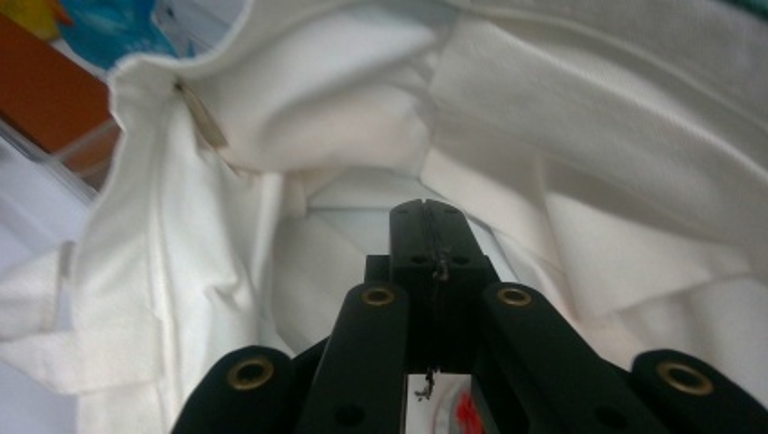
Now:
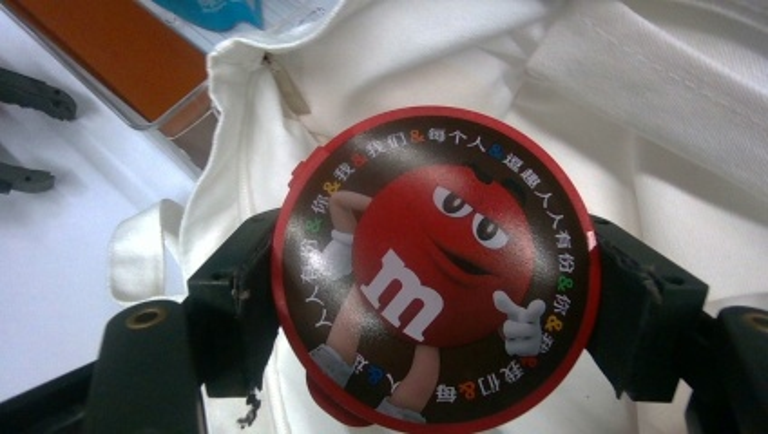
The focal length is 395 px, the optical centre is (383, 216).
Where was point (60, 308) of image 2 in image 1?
out of view
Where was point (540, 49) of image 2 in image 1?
[437, 75]
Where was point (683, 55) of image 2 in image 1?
[548, 64]
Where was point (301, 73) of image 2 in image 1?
[217, 104]
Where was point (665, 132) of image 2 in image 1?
[553, 141]
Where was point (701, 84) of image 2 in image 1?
[569, 89]
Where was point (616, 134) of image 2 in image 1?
[524, 161]
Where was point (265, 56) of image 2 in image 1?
[177, 84]
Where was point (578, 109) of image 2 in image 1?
[488, 141]
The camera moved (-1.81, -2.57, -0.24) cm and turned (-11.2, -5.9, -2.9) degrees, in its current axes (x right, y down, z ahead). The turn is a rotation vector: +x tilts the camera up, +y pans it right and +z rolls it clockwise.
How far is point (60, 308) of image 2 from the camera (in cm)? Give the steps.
In image 1: out of view, so can't triangulate
Depth ≈ 22.9 cm
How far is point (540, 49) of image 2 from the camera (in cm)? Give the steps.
In image 1: (437, 75)
Lens distortion: small
Without the rotation = (437, 75) rotated by (11.2, 5.9, 2.9) degrees = (497, -20)
Shift in y = -20 − 49 = -69 px
Pixels from centre = -20 − 216 = -236 px
Depth = (focal length × move down − pixels from centre × move ahead) ÷ shift = (395 × (-2.57) − (-236) × (-0.24)) ÷ (-69) = (-1015.15 − 56.64) ÷ (-69) = -1071.79 ÷ (-69) = 15.5 cm
